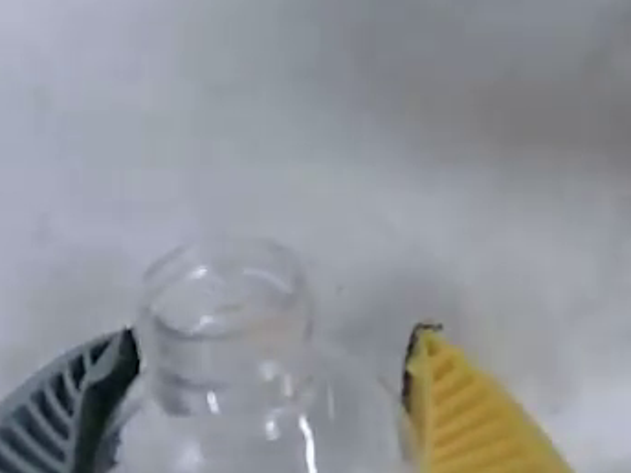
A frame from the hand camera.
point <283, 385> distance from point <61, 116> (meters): 0.06
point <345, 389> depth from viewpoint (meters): 0.14
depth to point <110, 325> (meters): 0.14
